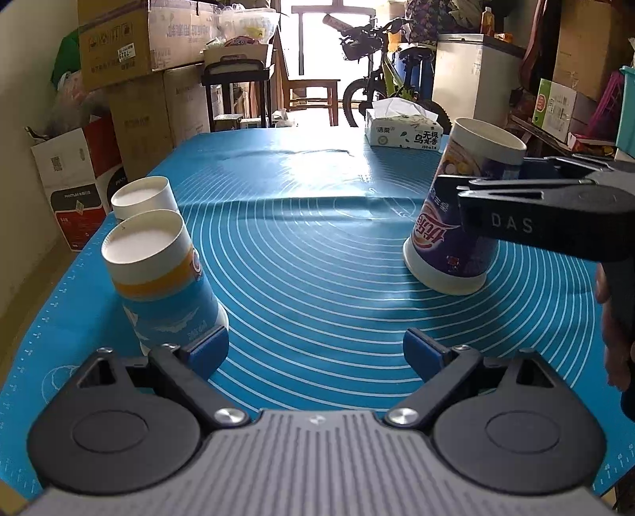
**Question:** What distance is point (137, 170) from the camera at in centimeters? Number only.
**Answer:** 80.5

**Question:** Camera distance of point (183, 34) in centimeters? Number only.
**Answer:** 61.2

**Question:** For this image, is the camera closer to point (286, 488) or not, when compared with point (419, 158)?
**Answer:** yes

**Question:** From where this photo was taken, how far away is point (493, 160) in centimeters? Number only.
**Answer:** 15.3

**Question:** Camera distance of point (365, 37) in centimeters? Number only.
**Answer:** 116.9

**Question:** Depth reading at point (98, 192) in centimeters? Number only.
**Answer:** 76.6

**Question:** Give an estimate of the distance between point (137, 170) and point (98, 192). Use centimeters. Number only.
**Answer:** 15.7

